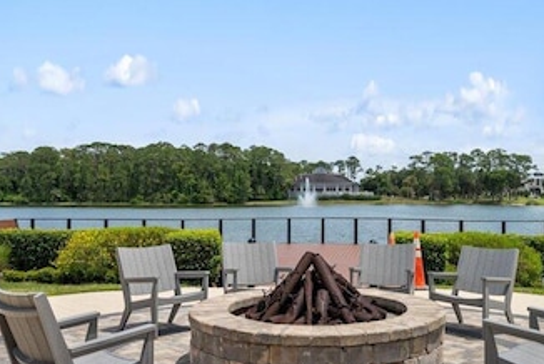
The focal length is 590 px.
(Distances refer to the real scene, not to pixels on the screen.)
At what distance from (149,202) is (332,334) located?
5307cm

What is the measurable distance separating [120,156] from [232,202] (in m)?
13.3

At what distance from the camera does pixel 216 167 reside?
2334 inches

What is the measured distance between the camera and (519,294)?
1009cm

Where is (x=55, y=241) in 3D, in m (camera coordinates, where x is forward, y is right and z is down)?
(13.15, -4.65, 1.28)

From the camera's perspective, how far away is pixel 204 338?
5120 mm

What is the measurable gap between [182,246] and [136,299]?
16.0ft

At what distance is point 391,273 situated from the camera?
25.4ft

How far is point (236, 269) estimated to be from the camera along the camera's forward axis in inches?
314

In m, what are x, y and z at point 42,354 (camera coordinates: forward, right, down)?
(3.66, -1.37, 1.04)

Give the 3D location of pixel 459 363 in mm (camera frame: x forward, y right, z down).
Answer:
(5606, 1807, 1739)

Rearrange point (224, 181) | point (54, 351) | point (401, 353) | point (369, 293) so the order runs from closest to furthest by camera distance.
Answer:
point (54, 351)
point (401, 353)
point (369, 293)
point (224, 181)

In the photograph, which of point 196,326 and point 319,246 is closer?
point 196,326

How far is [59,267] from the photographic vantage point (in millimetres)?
12349

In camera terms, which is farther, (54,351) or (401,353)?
(401,353)

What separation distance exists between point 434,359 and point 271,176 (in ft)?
188

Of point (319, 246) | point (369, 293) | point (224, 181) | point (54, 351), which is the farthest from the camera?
point (224, 181)

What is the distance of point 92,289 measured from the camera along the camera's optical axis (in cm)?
1109

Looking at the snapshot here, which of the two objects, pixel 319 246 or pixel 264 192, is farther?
pixel 264 192

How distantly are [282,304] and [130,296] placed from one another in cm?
253

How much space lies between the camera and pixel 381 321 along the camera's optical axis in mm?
5079

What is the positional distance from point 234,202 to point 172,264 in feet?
162

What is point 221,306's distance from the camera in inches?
233
